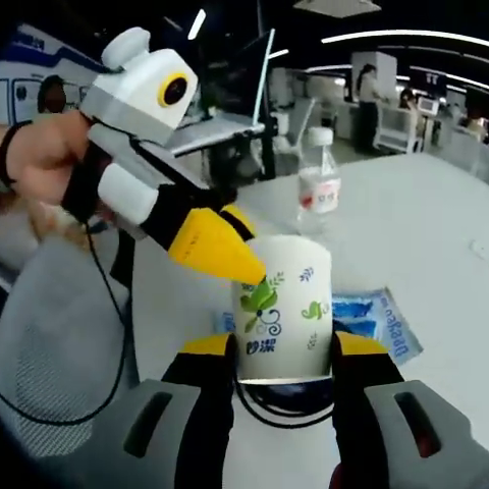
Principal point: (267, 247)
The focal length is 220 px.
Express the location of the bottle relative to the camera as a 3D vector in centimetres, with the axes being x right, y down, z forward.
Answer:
[5.7, -7.6, 27.3]
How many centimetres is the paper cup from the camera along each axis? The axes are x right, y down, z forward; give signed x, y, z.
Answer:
[0.3, 3.7, 10.0]
